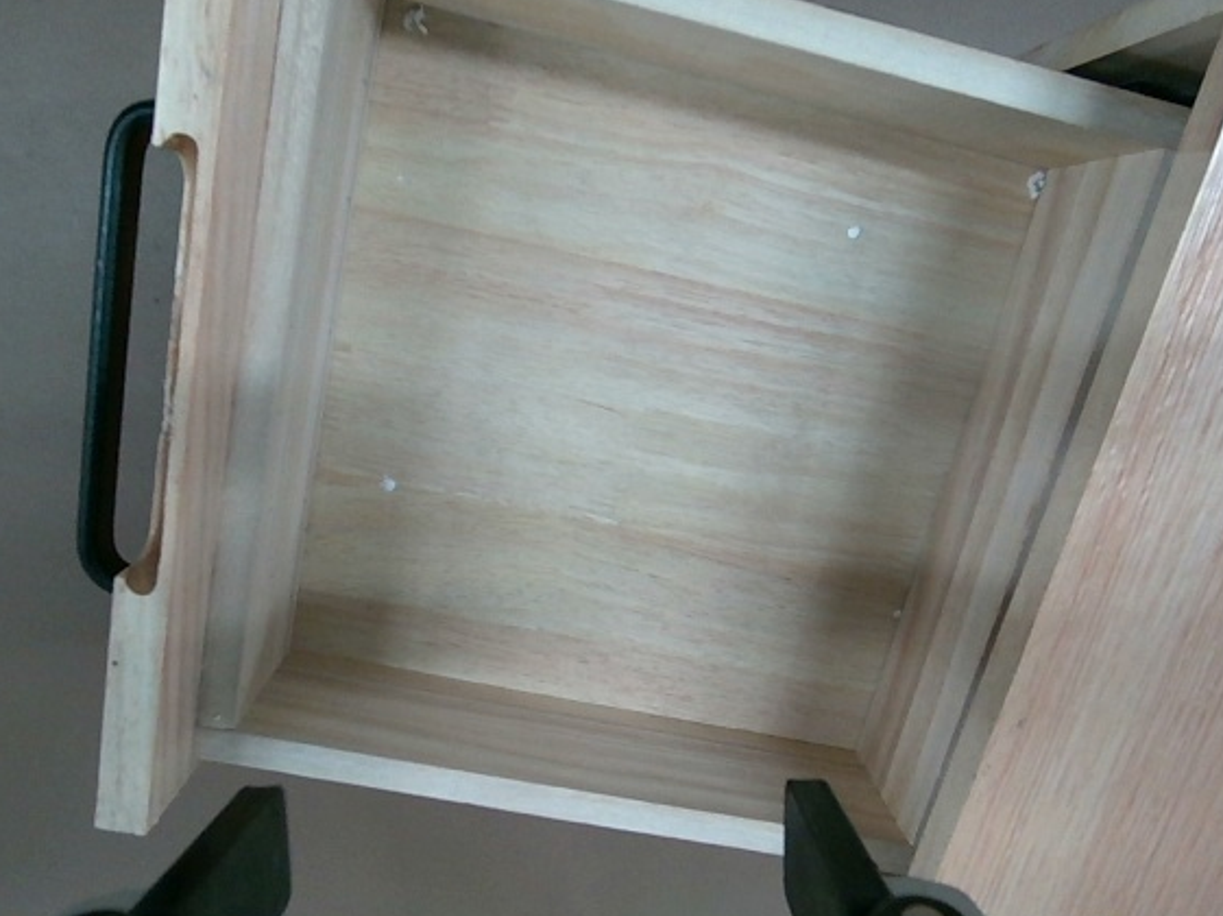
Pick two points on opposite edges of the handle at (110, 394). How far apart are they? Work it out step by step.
True size ≈ 15.8 cm
Endpoints: (99, 585), (127, 108)
Size in pixels = √((127 - 99)² + (585 - 108)²) = 478 px
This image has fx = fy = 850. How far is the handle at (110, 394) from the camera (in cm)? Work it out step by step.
Depth = focal length · true size / size in pixels = 850 · 15.8 / 478 = 28.1 cm
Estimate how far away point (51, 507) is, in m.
0.559
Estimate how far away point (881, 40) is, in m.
0.252
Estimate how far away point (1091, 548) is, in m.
0.241
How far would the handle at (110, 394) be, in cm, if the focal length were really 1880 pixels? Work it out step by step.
Depth = focal length · true size / size in pixels = 1880 · 15.8 / 478 = 62.1 cm
